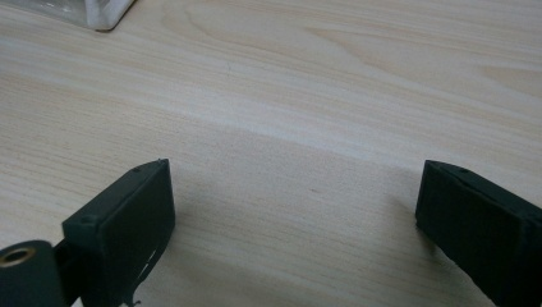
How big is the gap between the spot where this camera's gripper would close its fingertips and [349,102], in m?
0.044

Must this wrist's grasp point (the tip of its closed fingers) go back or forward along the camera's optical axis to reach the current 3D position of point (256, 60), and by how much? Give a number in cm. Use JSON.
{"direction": "forward", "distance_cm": 2.5}

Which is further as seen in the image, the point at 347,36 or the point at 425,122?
the point at 347,36

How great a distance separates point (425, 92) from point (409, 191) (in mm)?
52

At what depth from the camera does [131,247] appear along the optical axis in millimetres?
62

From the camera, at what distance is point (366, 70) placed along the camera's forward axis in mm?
135

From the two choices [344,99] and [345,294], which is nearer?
[345,294]

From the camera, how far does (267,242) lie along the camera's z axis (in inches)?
3.82

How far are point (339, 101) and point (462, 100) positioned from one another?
0.057 m

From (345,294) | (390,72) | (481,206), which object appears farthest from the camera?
(390,72)

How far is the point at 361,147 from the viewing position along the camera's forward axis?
4.53 inches

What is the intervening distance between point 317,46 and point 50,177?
133mm

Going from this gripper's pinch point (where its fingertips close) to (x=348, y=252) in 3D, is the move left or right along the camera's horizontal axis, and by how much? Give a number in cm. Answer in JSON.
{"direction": "right", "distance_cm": 1.8}

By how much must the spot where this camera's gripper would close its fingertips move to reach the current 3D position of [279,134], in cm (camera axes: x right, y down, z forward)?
(-0.5, -1.6, 0.5)

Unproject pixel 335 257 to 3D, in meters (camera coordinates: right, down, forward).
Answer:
(0.023, 0.035, 0.095)

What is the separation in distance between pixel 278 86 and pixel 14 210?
11.5cm

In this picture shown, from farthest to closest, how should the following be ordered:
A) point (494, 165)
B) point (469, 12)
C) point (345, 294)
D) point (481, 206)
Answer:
point (469, 12) > point (494, 165) > point (345, 294) > point (481, 206)

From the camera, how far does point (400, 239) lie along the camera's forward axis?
9.8cm

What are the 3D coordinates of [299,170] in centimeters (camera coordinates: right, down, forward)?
(1.2, 0.7, 11.0)

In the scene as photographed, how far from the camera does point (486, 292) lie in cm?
6.7

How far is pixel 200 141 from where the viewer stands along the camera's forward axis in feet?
0.380

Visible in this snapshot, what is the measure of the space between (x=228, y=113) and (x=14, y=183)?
8.7 centimetres

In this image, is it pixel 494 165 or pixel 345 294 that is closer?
pixel 345 294

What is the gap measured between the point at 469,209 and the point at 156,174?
0.081 meters

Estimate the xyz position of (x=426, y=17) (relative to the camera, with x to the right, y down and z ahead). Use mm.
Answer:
(87, -77, 154)

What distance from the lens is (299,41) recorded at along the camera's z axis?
144mm

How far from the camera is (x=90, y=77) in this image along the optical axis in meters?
0.132
